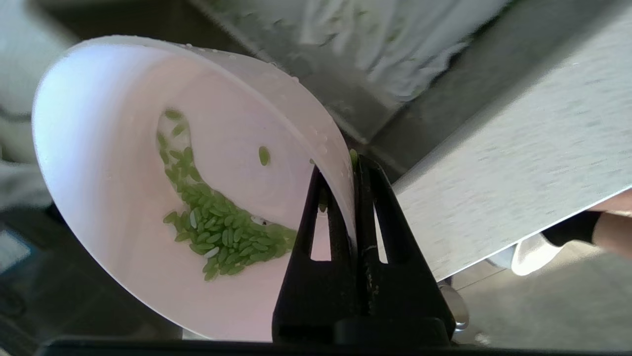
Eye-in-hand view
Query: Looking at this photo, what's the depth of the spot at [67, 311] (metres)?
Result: 0.419 metres
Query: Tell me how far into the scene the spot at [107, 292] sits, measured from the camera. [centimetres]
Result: 44.8 centimetres
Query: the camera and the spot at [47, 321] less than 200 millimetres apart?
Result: No
